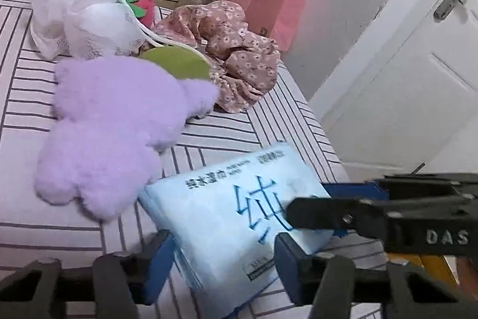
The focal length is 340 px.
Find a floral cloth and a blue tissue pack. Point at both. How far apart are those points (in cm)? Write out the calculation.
Floral cloth: pixel (243, 58), depth ≈ 24.6 cm
Blue tissue pack: pixel (223, 213), depth ≈ 17.8 cm
Gap across the image ≈ 10.4 cm
Depth gap = 24.6 − 17.8 = 6.8 cm
Straight-line distance = √(gap across the image² + depth gap²) = √(10.4² + 6.8²) = 12.4 cm
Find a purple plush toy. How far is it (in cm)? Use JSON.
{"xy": [121, 110], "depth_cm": 16.4}
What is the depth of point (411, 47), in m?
0.75
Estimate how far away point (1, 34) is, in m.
0.20
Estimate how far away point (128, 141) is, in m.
0.16
